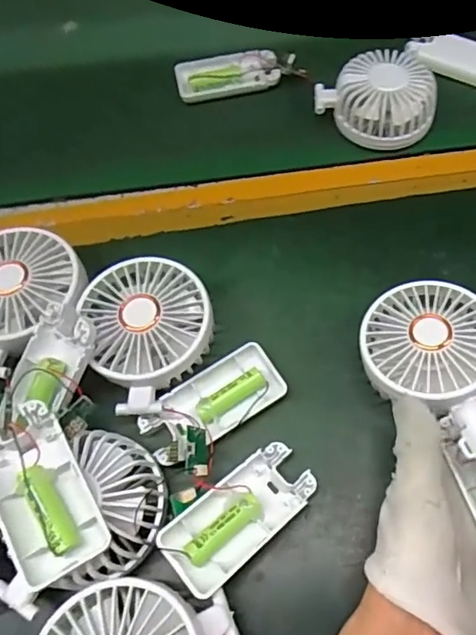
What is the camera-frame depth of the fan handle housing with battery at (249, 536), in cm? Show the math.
Edge pixels: (179, 578), (310, 470)
Real span across the line of sight ≈ 10.3 cm
Span in pixels = √((310 - 179)² + (578 - 470)²) = 170 px
Focal length ≈ 530 px
Depth = focal length · real span / span in pixels = 530 · 10.3 / 170 = 32.1 cm
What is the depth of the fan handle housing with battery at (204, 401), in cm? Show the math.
Edge pixels: (141, 435), (268, 357)
Real span across the line of sight ≈ 10.0 cm
Span in pixels = √((268 - 141)² + (435 - 357)²) = 149 px
Depth = focal length · real span / span in pixels = 530 · 10.0 / 149 = 35.6 cm
